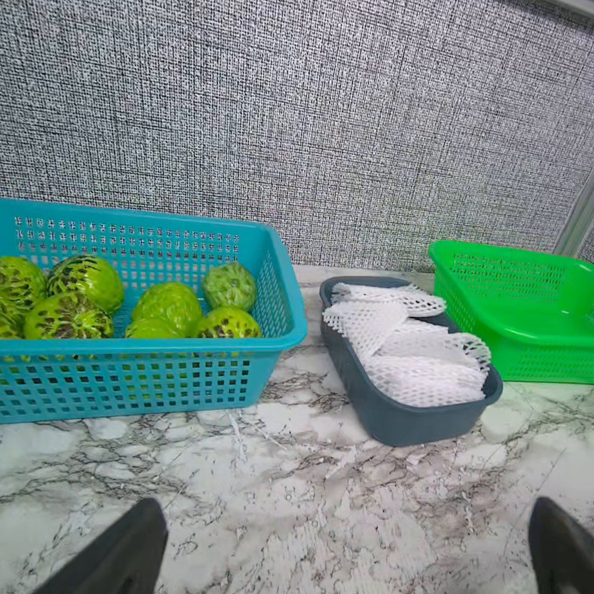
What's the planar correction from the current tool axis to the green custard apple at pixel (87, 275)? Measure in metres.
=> 0.267 m left; 0.066 m down.
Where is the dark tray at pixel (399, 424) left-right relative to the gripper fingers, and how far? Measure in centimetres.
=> 5.7 cm right.
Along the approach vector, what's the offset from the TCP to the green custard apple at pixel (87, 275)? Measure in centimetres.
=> About 30.5 cm.
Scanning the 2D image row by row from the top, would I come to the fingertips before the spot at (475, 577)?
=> Yes.
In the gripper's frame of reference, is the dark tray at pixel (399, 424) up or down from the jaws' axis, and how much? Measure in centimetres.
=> 16.6 cm down.
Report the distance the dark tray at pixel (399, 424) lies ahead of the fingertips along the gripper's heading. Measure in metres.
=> About 0.204 m.
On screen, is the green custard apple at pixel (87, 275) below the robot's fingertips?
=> No.
